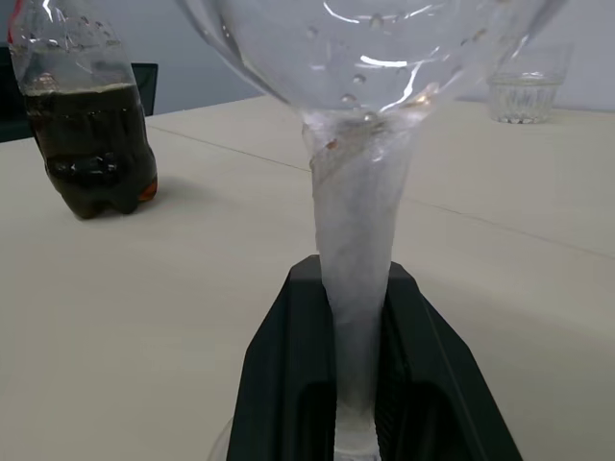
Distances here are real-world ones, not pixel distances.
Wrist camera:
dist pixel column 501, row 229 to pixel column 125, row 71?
Around 0.280 meters.
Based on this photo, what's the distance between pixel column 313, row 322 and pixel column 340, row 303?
roughly 0.007 meters
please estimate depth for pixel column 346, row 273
Looks like 0.065 meters.
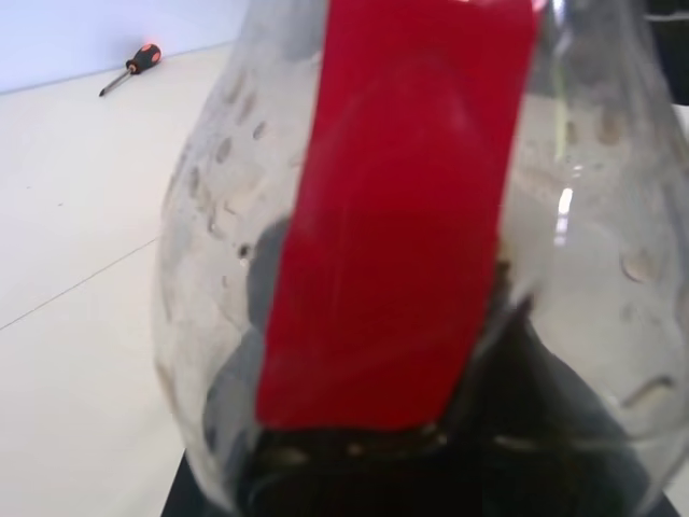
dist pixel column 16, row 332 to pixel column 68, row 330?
Around 0.029 meters.
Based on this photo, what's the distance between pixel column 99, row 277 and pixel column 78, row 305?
roughly 0.026 meters
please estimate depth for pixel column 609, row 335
Looks like 0.185 meters.
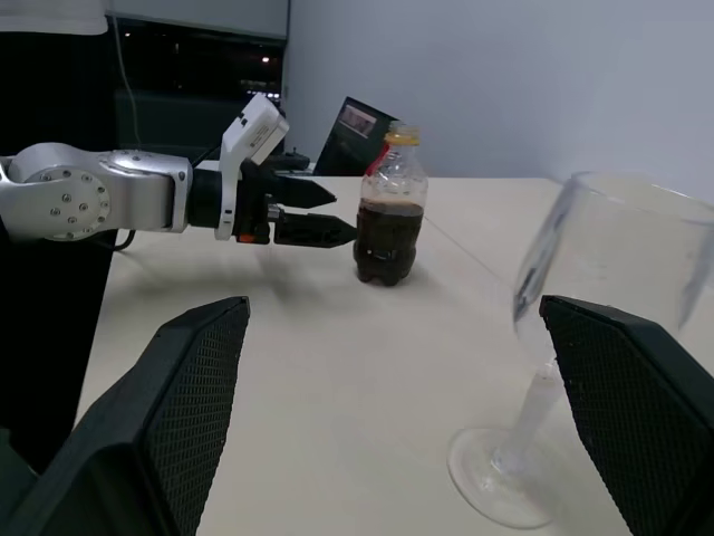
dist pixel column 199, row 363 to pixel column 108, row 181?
Around 0.306 meters.
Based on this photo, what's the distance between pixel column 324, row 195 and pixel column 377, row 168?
roughly 0.060 meters
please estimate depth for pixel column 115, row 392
Looks like 0.063 meters.
